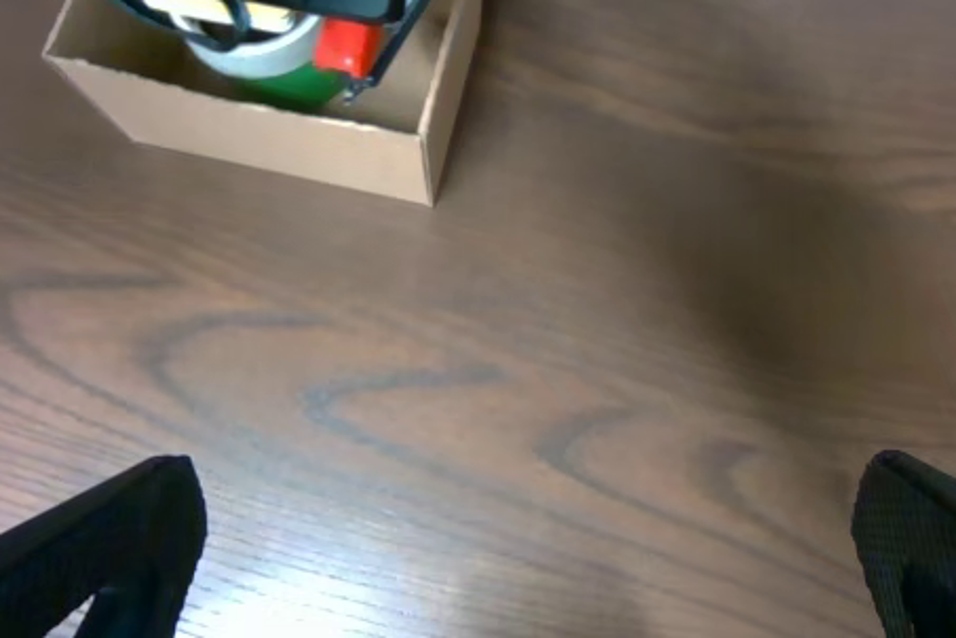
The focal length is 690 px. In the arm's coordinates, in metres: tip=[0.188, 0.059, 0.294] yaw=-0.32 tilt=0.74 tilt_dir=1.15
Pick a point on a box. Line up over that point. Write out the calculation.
Box: at (370, 148)
Where the gripper would land: (480, 482)
Gap right in the picture ≈ -0.061 m
Gap up in the picture ≈ 0.161 m
Picture right, in the arm's axes = (cos(yaw), sin(yaw)) = (cos(-0.32), sin(-0.32)) = (0.949, -0.315)
Picture up, in the arm's axes = (-sin(yaw), cos(yaw)) = (0.315, 0.949)
Move = gap right × picture right + gap up × picture up = -0.061 × (0.949, -0.315) + 0.161 × (0.315, 0.949) = (-0.007, 0.172) m
New position = tip + move = (0.188, 0.059) + (-0.007, 0.172) = (0.181, 0.231) m
Length of the move = √((-0.007)² + 0.172²) = 0.172 m
Lined up already (within 0.02 m)? 0.172 ≥ 0.02, so no
